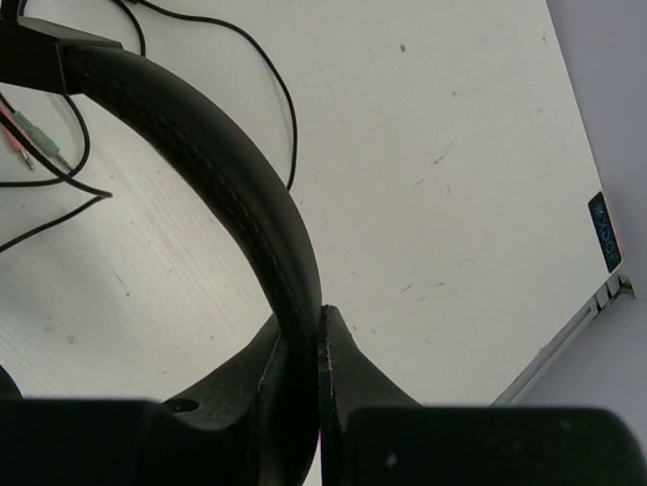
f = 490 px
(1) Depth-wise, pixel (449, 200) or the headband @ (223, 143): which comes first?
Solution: headband @ (223, 143)
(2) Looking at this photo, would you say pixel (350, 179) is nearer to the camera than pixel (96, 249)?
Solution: No.
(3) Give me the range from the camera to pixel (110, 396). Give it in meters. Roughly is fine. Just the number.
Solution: 0.35
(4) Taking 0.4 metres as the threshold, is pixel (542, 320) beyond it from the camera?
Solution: Yes.
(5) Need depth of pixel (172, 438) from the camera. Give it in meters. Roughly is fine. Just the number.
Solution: 0.04
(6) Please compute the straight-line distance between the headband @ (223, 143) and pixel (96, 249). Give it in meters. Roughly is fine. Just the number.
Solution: 0.28
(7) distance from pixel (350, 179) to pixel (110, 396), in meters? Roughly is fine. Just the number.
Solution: 0.26
